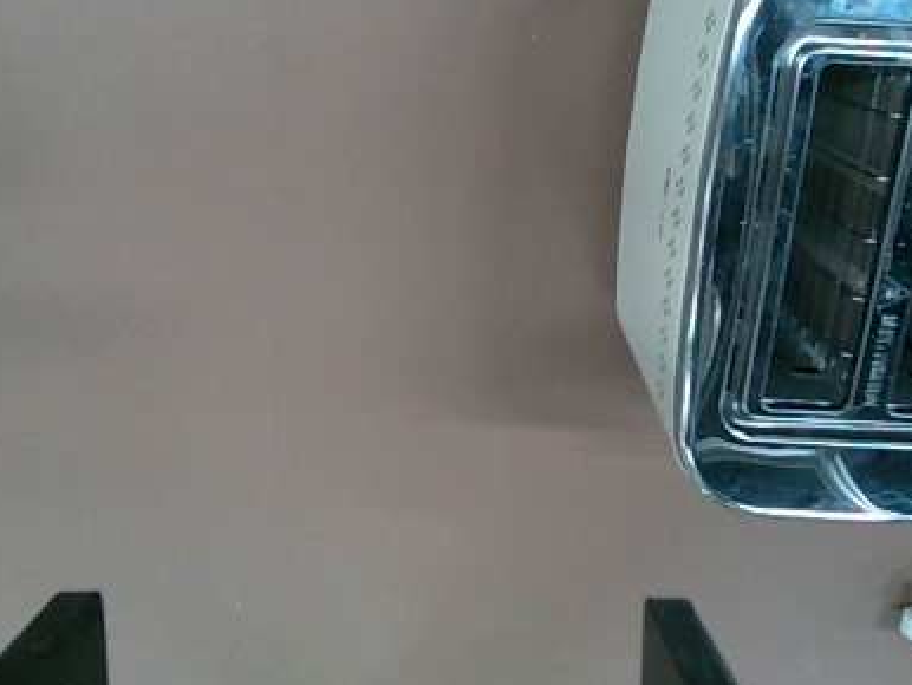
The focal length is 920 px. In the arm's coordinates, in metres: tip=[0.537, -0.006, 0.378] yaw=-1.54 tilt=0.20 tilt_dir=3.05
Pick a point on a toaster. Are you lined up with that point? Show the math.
Toaster: at (887, 102)
Where the gripper would land: (434, 182)
Error right in the picture ≈ 0.174 m
Error up in the picture ≈ 0.065 m
Picture right, in the arm's axes = (cos(yaw), sin(yaw)) = (cos(-1.54), sin(-1.54)) = (0.031, -1.000)
Picture up, in the arm's axes = (-sin(yaw), cos(yaw)) = (1.000, 0.031)
Move = error right · picture right + error up · picture up = 0.174 · (0.031, -1.000) + 0.065 · (1.000, 0.031) = (0.070, -0.172) m
Goal = tip + move = (0.537, -0.006) + (0.070, -0.172) = (0.607, -0.178) m
Distance to move = √(0.070² + (-0.172)²) = 0.186 m
Lined up (within 0.02 m)? 0.186 ≥ 0.02, so no
